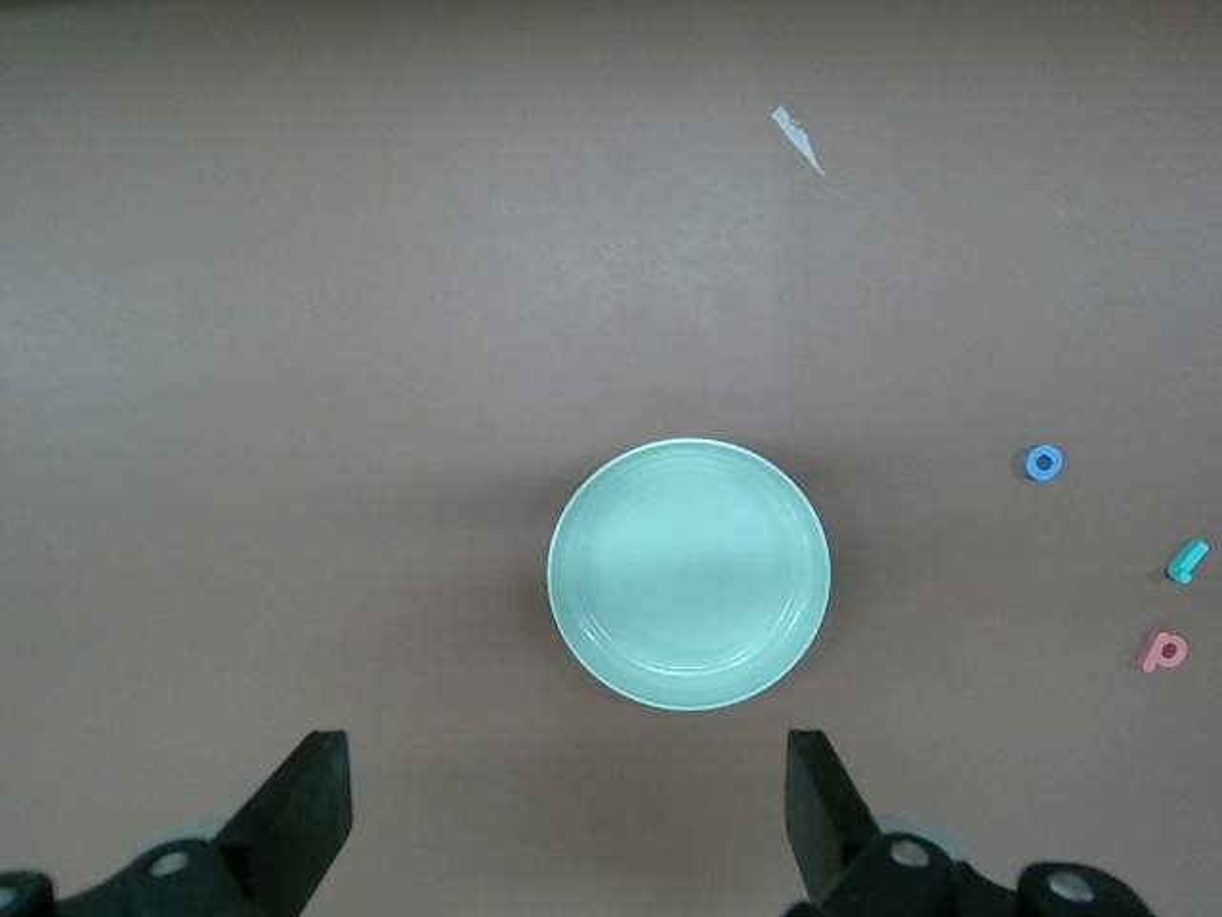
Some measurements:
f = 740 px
the green plate real width: 19.7 cm
distance from camera to the green plate: 54.1 cm
